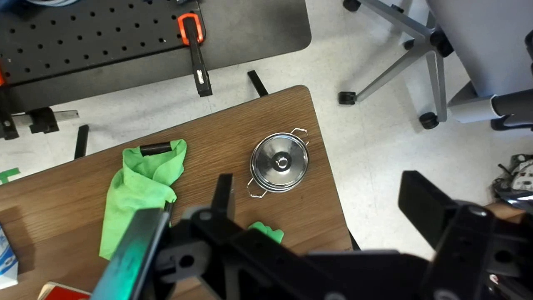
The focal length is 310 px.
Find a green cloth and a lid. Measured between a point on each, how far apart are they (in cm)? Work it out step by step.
Green cloth: at (139, 191), depth ≈ 46.5 cm
Lid: at (278, 161), depth ≈ 51.6 cm
Difference across the image ≈ 21.7 cm
Depth difference = 51.6 − 46.5 = 5.1 cm
Straight-line distance = √(difference across the image² + depth difference²) = √(21.7² + 5.1²) = 22.3 cm
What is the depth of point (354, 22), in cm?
118.7
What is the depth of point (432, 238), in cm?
13.3
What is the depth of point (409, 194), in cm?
15.3
